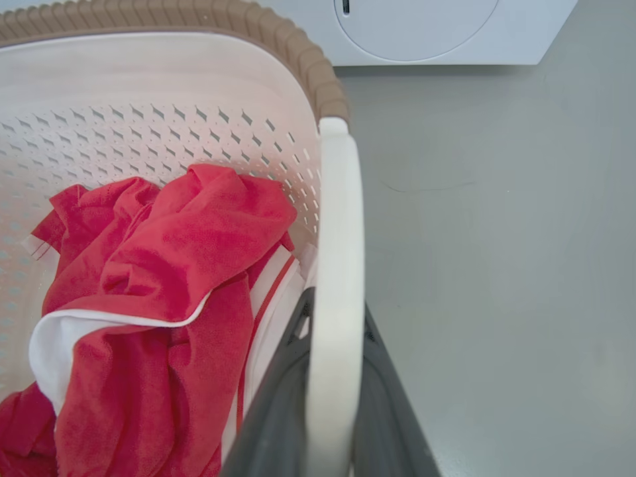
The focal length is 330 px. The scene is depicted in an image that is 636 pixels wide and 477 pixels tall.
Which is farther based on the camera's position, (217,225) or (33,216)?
(33,216)

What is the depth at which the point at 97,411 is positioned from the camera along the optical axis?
0.111 m

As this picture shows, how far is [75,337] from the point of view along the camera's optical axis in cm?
11.6

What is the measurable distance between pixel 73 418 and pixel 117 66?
0.159 metres

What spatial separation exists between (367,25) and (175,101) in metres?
0.183

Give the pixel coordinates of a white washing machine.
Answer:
(430, 26)

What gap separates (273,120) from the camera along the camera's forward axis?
162 mm

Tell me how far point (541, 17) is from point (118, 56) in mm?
293

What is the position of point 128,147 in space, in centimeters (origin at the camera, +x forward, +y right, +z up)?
(20.2, -11.4, 5.5)

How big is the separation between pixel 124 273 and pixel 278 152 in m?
0.093

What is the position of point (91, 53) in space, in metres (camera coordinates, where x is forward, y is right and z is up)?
(0.161, -0.109, 0.089)

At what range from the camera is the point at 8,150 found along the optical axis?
0.206 metres

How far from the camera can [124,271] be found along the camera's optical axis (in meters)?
0.135

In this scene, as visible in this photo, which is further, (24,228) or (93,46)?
(24,228)

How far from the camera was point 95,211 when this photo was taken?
22.2cm

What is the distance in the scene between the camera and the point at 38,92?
0.588ft

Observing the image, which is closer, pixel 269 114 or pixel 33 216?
pixel 269 114

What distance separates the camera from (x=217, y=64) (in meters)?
0.152
